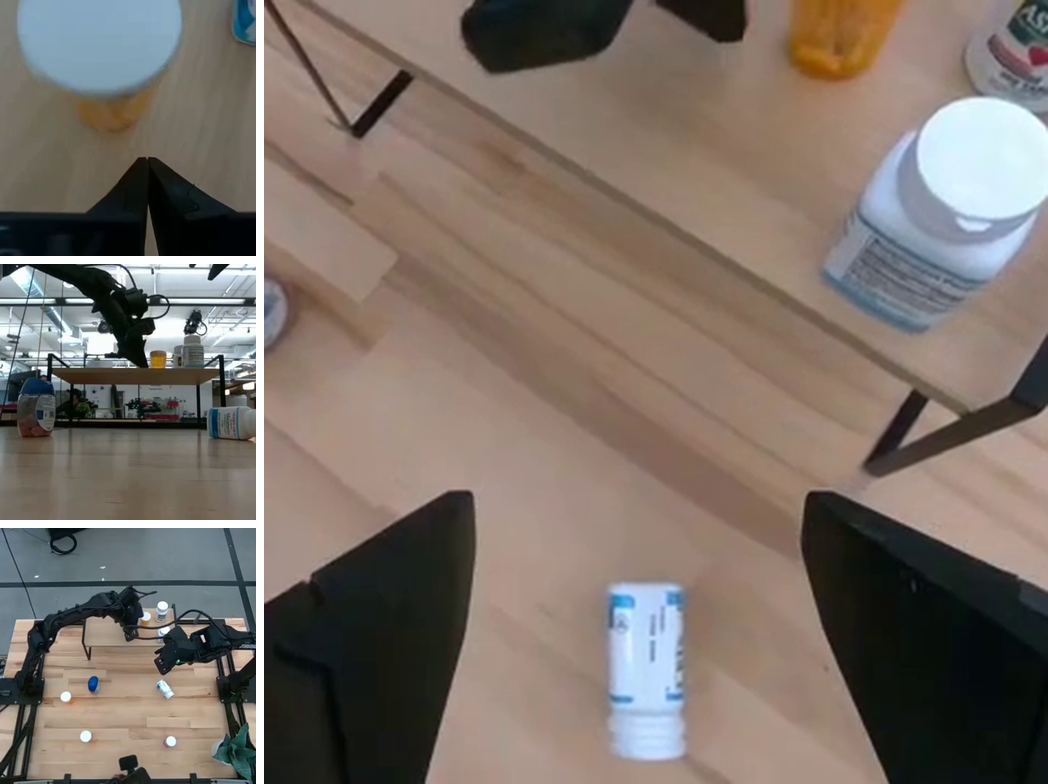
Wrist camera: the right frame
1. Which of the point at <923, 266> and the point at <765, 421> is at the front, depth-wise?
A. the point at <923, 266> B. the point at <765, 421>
A. the point at <923, 266>
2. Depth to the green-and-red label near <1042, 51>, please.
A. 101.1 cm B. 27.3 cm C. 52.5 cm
B. 27.3 cm
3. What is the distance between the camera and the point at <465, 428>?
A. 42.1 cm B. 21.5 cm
A. 42.1 cm
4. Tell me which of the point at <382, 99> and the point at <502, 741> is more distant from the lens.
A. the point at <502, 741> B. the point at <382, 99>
B. the point at <382, 99>
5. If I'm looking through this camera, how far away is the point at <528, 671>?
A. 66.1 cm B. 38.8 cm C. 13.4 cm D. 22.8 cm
B. 38.8 cm
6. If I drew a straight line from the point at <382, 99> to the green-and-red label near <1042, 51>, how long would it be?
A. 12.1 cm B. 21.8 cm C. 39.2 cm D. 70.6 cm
C. 39.2 cm
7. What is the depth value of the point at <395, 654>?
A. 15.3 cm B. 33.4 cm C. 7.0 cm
C. 7.0 cm
